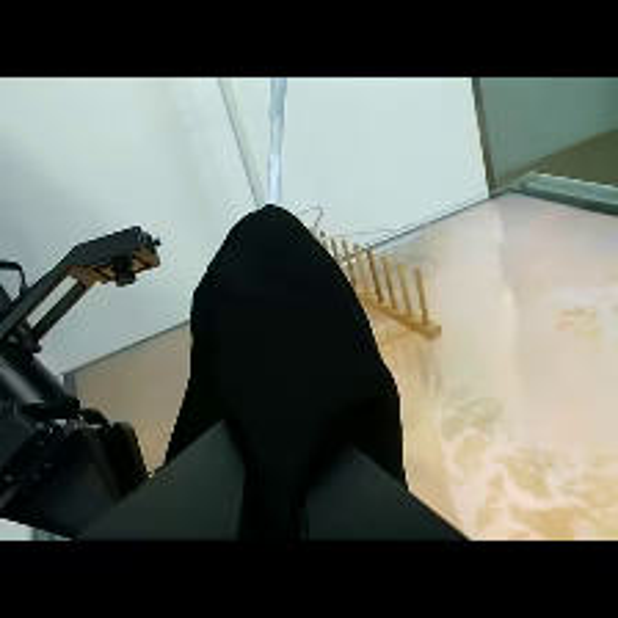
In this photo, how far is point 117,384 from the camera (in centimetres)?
103.6

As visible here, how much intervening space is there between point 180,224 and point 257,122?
0.24 meters

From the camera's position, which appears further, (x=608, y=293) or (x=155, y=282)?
(x=155, y=282)

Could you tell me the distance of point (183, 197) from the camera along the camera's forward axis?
1183 millimetres

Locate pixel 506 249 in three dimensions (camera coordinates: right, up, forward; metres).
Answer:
(0.407, 0.159, 1.080)

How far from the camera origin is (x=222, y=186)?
119.5cm

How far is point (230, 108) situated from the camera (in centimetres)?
114.4

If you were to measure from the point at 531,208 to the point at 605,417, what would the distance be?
686 mm

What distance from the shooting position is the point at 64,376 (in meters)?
1.13

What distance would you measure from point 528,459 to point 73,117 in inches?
35.32

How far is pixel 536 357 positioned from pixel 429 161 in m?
0.65

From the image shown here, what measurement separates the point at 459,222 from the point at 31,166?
80.8cm

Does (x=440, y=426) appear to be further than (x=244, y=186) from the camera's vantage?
No

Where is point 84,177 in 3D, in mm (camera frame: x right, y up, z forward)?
(-325, 292, 1121)

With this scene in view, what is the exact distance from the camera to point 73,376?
111.7 cm

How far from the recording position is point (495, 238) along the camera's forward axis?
1137mm

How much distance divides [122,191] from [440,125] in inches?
25.26

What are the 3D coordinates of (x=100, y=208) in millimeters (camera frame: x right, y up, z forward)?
(-303, 245, 1149)

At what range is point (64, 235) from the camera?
1.15m

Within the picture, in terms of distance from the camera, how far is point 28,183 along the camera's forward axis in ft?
3.61

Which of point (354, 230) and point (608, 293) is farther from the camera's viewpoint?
point (354, 230)
